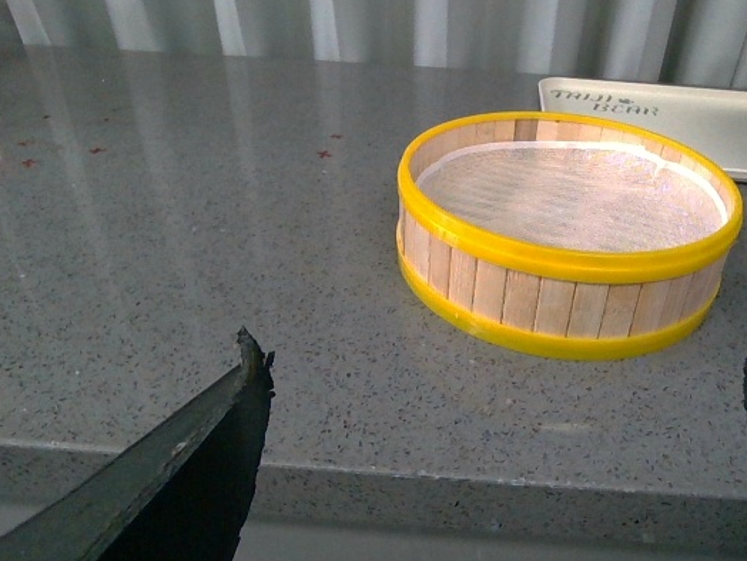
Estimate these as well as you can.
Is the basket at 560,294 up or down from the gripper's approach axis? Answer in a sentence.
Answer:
In the gripper's own frame, pointing straight at the basket at 560,294 requires the gripper to move down.
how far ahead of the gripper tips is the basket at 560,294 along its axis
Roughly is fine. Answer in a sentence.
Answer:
The gripper's remaining advance to be level with the basket at 560,294 is 0.16 meters.
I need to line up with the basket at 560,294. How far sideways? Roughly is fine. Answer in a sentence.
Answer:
I need to move sideways to line up with the basket at 560,294, and the move is 0.05 meters right.
